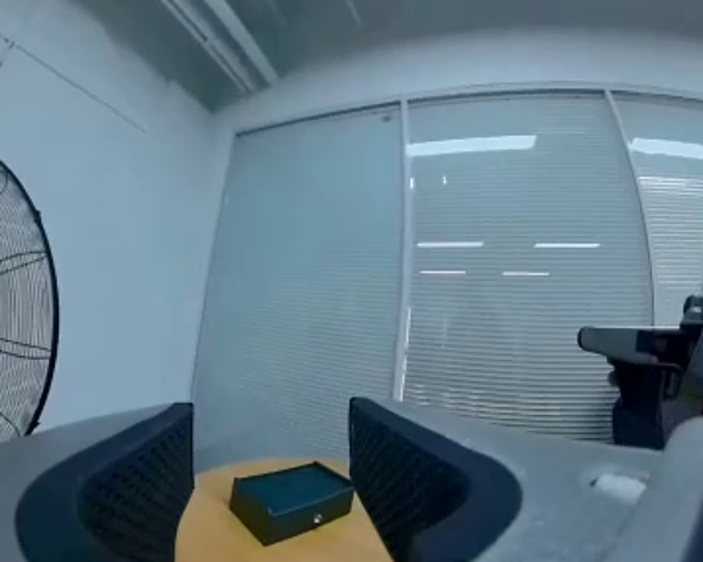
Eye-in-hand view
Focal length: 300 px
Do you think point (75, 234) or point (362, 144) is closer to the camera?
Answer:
Point (75, 234).
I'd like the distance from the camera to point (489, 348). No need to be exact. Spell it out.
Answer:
One hundred twenty-four centimetres.
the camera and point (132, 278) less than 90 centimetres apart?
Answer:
No.
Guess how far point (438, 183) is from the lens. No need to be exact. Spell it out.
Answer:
One hundred forty-two centimetres.
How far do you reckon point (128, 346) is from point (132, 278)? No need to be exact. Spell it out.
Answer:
Thirty-nine centimetres.
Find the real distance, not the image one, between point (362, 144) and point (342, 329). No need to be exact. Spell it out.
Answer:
Ninety-nine centimetres.
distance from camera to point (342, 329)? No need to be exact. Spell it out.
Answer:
One hundred forty-one centimetres.
